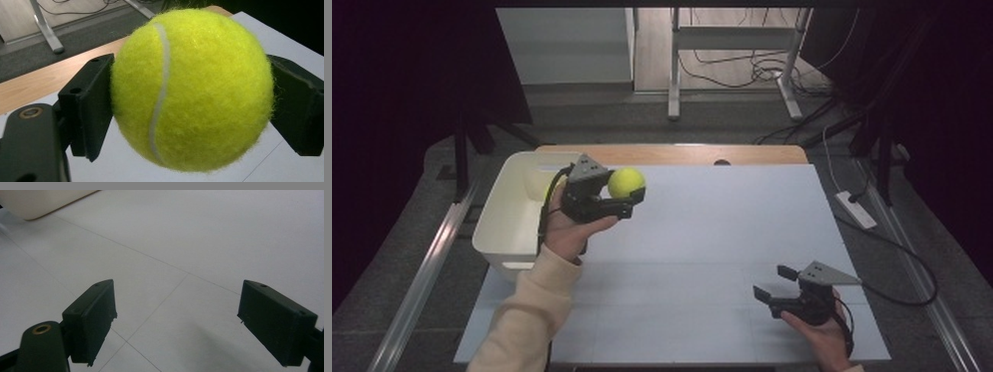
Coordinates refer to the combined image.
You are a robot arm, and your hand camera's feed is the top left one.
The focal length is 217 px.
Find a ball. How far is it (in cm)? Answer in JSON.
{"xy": [192, 88], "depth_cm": 7.5}
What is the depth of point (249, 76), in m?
0.08
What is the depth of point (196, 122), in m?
0.08
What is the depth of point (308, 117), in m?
0.08
